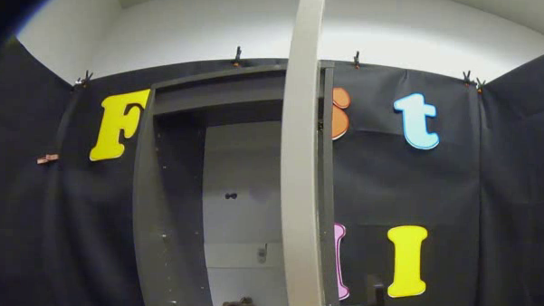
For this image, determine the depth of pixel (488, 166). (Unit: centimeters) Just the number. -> 103.8
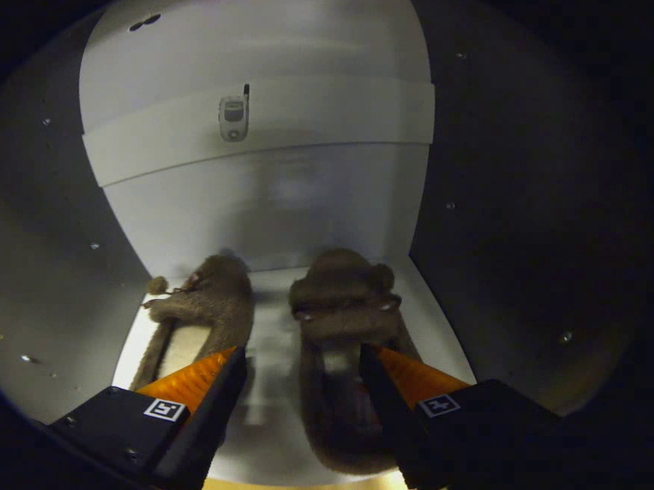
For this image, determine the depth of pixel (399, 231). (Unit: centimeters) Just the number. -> 27.0
